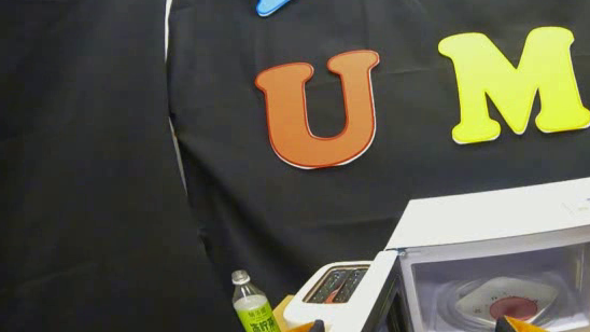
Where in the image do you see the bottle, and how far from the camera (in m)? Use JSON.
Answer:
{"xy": [253, 308], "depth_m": 0.501}

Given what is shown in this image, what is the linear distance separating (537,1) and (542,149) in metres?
0.415

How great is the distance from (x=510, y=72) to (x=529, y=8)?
20.2 cm

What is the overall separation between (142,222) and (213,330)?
37.0cm

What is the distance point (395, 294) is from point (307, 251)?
439mm

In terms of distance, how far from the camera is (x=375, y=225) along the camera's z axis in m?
0.746

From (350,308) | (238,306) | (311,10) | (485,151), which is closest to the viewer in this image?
(350,308)

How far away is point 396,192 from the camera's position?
2.393ft

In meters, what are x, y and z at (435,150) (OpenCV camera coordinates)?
(0.301, -0.040, 0.696)

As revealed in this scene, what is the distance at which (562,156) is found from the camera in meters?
0.581

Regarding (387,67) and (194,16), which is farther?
(194,16)

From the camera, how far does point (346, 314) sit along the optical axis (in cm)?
28.3

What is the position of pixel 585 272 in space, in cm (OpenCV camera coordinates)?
(39.6, 18.0, 33.7)

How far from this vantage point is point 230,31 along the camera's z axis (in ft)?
2.747

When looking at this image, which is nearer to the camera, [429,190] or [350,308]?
[350,308]

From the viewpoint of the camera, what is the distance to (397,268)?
372 millimetres

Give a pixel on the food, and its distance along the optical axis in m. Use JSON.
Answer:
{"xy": [510, 305], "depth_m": 0.423}

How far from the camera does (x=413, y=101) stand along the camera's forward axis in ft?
2.317

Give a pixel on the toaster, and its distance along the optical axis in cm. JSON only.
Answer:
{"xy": [337, 284], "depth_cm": 50.0}

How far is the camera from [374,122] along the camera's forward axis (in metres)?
0.738
